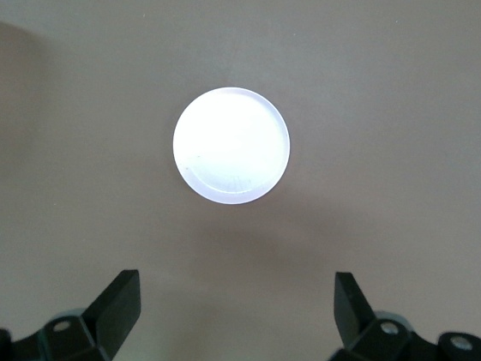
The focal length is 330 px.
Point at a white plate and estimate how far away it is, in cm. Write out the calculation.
Position in the image: (231, 141)
Endpoints: (173, 145), (289, 145)
Apparent size = 289 - 173 = 116 px
True size ≈ 18.6 cm
Distance = focal length · true size / apparent size = 330 · 18.6 / 116 = 52.9 cm
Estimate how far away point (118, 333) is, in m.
0.128
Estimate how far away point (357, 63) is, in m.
0.523
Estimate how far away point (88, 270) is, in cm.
57.8
